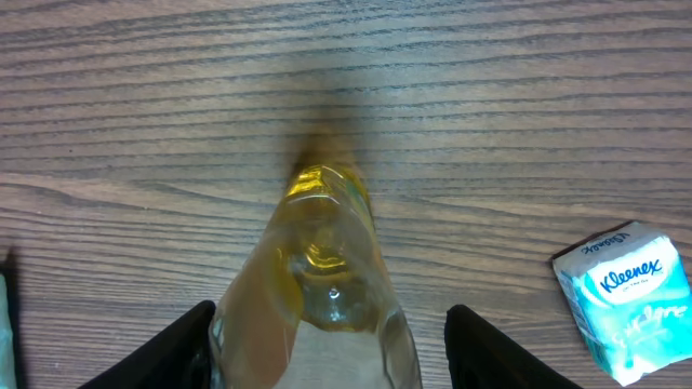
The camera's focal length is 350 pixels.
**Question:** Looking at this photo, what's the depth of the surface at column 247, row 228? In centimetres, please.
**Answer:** I'd say 19.3 cm.

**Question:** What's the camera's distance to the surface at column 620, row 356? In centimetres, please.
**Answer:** Depth: 18.4 cm.

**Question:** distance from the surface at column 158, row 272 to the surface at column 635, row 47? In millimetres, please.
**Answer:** Somewhere around 280 mm.

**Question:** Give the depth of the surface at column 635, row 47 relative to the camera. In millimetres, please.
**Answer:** Estimated at 174 mm.

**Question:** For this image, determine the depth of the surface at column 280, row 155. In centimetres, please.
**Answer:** Somewhere near 18.4 cm.

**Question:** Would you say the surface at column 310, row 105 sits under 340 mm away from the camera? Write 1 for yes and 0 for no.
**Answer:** 1

